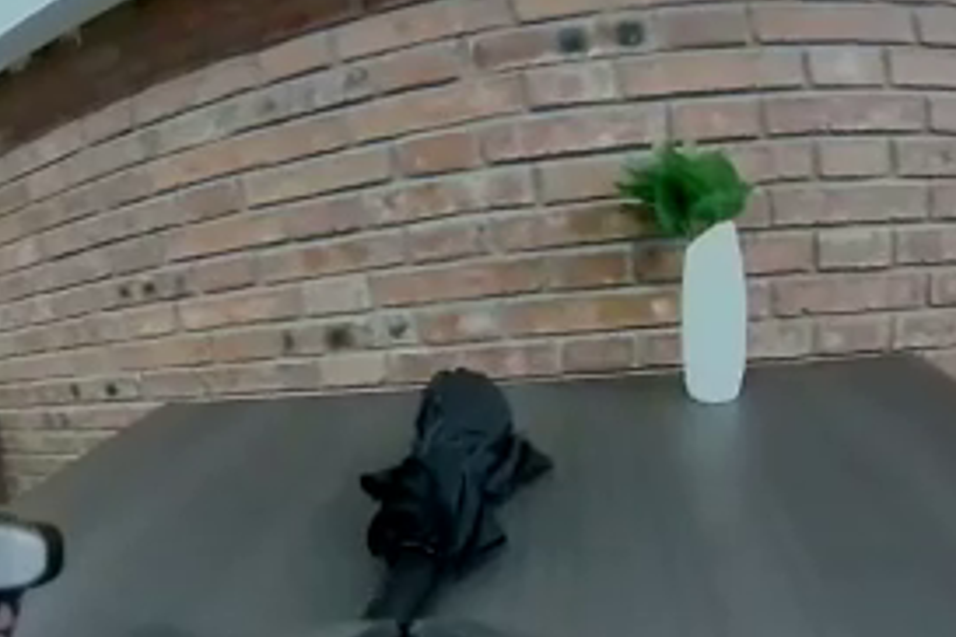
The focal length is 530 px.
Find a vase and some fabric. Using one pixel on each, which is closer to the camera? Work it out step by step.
Vase: pixel (709, 264), depth ~ 53.9 cm
Fabric: pixel (435, 523), depth ~ 36.7 cm
Compare the depths: 36.7 < 53.9
Answer: fabric
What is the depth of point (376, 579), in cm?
39.9
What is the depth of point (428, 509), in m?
0.372
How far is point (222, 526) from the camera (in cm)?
50.8
